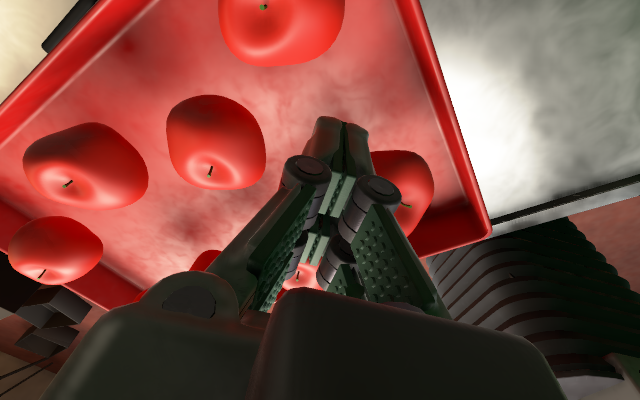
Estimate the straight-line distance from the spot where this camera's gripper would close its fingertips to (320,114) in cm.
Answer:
26.7

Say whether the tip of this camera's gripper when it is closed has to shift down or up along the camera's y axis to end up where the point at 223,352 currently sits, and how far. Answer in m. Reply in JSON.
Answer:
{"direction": "down", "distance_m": 0.030}

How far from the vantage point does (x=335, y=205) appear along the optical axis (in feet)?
0.347

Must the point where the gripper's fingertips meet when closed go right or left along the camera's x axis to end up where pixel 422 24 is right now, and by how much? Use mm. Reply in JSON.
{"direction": "right", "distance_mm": 87}

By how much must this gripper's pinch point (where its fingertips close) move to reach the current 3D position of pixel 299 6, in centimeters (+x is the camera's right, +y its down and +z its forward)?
(-1.6, -11.8, 5.2)

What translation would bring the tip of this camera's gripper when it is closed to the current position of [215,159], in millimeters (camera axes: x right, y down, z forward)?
(-96, -28, 119)

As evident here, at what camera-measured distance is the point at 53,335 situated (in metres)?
2.622

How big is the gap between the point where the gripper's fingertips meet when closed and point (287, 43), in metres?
0.126

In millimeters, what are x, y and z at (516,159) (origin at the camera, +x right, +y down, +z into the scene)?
(283, -58, 413)

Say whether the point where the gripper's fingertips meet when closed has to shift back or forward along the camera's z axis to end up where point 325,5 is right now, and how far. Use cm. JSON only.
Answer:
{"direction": "forward", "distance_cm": 5.9}

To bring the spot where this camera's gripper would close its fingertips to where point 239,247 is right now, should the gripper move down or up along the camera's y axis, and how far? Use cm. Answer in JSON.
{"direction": "down", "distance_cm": 1.9}

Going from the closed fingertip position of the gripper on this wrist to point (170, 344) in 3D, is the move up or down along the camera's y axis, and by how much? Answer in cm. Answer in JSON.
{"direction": "down", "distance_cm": 2.9}

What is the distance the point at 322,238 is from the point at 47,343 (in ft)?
13.567

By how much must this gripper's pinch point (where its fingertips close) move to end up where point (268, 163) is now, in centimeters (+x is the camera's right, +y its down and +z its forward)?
(-8.1, -4.7, 29.7)

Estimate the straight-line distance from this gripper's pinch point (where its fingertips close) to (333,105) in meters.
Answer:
0.263

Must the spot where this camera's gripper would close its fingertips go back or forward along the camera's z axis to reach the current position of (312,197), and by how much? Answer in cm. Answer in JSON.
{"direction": "back", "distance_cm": 5.1}

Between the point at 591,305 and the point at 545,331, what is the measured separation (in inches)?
6.03

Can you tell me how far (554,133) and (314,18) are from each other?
373mm

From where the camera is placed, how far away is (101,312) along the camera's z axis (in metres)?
2.540

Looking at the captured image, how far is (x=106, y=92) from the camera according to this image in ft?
1.246
